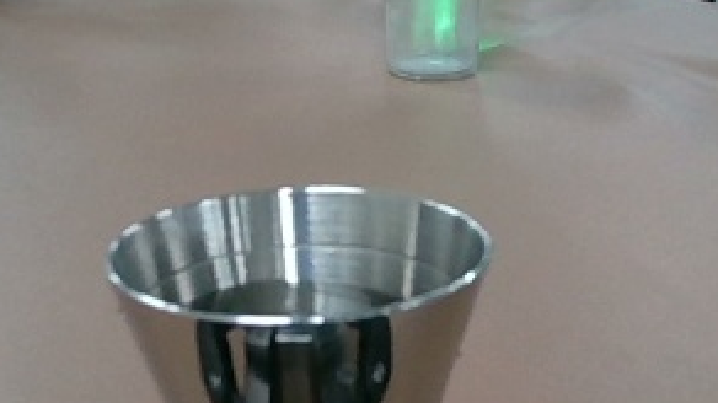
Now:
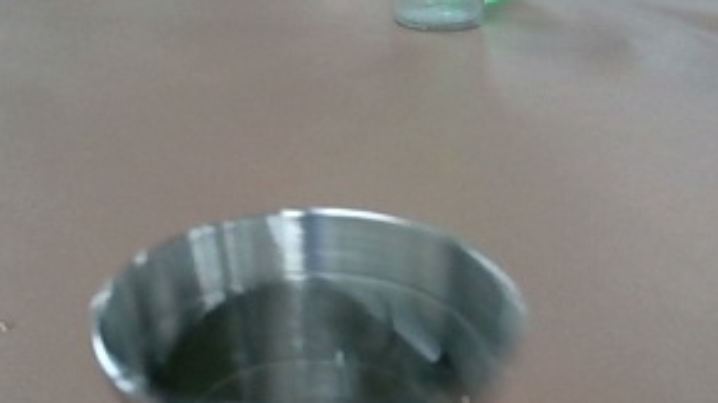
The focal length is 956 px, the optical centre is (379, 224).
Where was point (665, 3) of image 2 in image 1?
[657, 47]
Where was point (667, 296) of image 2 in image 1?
[698, 367]
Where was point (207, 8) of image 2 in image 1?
[196, 61]
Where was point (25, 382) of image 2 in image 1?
out of view
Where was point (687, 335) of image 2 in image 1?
out of view
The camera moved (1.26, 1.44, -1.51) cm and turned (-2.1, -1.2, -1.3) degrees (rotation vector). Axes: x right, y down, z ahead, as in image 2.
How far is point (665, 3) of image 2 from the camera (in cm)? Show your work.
Match in image 1: (657, 47)
Lens distortion: small
Without the rotation = (657, 47) rotated by (2.1, 1.2, 1.3) degrees = (685, 16)
Shift in x = 685 − 665 = 20 px
Pixels from centre = 685 − 379 = 306 px
Depth = (focal length × move right − pixels from centre × move ahead) / shift = (956 × 1.26 − 306 × (-1.51)) / 20 = (1204.56 − (-462.06)) / 20 = 1666.62 / 20 = 83.3 cm
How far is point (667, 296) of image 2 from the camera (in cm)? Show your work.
Match in image 1: (698, 367)
Lens distortion: small
Without the rotation = (698, 367) rotated by (2.1, 1.2, 1.3) degrees = (716, 340)
Shift in x = 716 − 667 = 49 px
Pixels from centre = 716 − 379 = 337 px
Depth = (focal length × move right − pixels from centre × move ahead) / shift = (956 × 1.26 − 337 × (-1.51)) / 49 = (1204.56 − (-508.87)) / 49 = 1713.43 / 49 = 35.0 cm
